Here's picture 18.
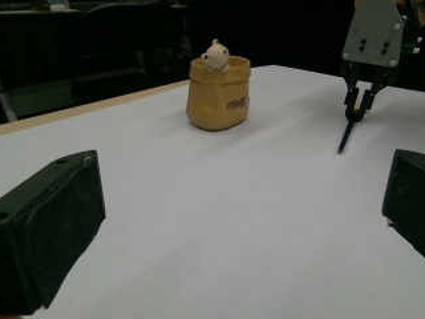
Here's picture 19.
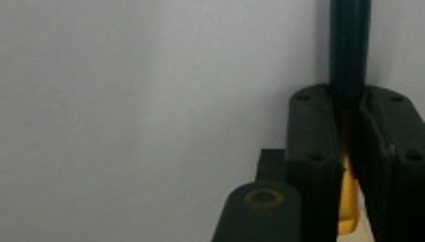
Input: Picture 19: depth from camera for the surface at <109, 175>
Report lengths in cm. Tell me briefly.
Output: It's roughly 11.6 cm from the lens.
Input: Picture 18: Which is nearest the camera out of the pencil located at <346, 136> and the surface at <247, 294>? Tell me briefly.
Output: Closer: the surface at <247, 294>
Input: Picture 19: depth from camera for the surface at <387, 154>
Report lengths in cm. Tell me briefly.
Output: That's 6.8 cm.
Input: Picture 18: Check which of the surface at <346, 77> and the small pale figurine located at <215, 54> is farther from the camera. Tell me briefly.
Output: The surface at <346, 77>, it's more distant.
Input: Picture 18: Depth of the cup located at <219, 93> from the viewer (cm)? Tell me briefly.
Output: I'd say 34.2 cm.
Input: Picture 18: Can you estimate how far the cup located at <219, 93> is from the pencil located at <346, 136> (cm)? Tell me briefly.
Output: Looks like 16.2 cm.
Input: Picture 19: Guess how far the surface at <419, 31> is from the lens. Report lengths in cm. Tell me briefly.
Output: Around 9.2 cm.
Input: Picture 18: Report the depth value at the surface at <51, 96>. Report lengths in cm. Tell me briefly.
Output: Roughly 155.1 cm.
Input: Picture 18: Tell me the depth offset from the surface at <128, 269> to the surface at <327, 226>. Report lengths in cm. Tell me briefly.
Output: It's 3.0 cm farther away.
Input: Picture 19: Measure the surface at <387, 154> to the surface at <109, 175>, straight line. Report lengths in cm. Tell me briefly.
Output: Roughly 7.0 cm in a straight line.
